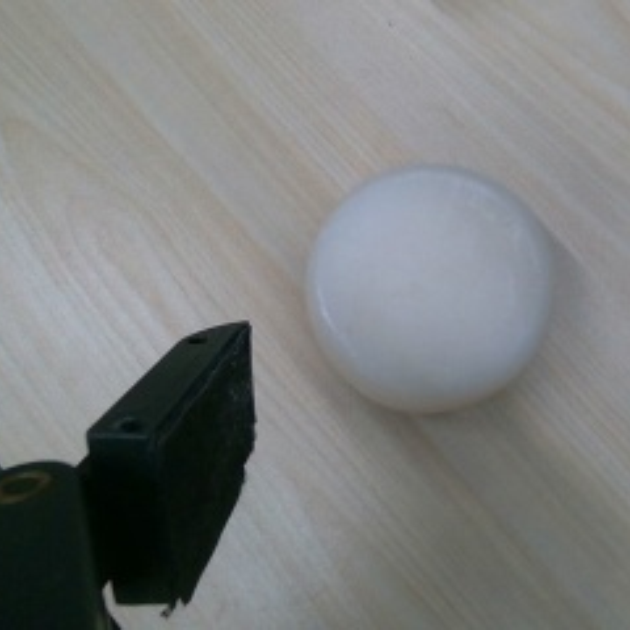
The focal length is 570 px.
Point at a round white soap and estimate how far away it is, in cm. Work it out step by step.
Position in the image: (431, 261)
Edge pixels: (430, 166), (430, 410)
Apparent span = 410 - 166 = 244 px
Real span: about 6.3 cm
Depth = focal length * real span / apparent span = 570 * 6.3 / 244 = 14.7 cm
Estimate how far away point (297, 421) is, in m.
0.175
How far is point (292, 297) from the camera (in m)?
0.180
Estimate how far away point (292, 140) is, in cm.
18.7
